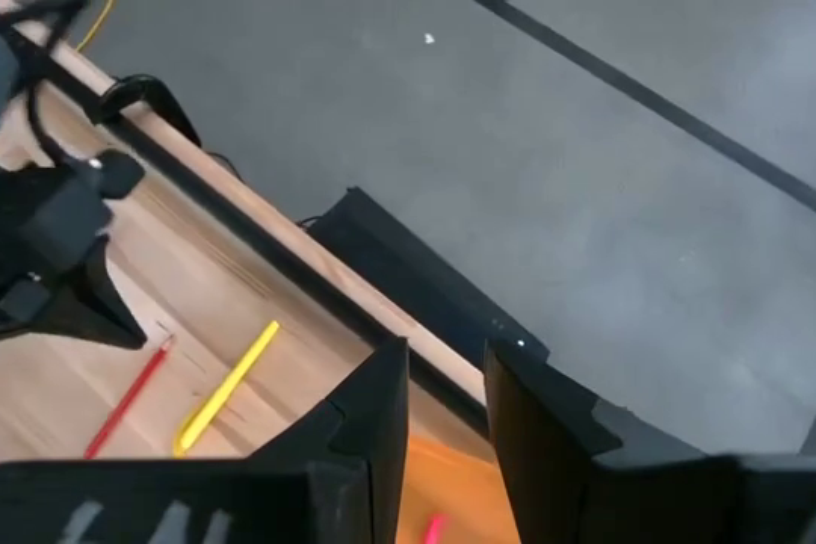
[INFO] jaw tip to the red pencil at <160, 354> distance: 41 cm
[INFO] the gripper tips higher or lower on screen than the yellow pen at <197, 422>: higher
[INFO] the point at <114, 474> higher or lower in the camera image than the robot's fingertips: lower
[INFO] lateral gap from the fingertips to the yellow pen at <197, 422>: left by 19 cm
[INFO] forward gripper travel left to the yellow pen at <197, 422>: 25 cm
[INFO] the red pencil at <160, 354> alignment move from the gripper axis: left by 23 cm, down by 17 cm
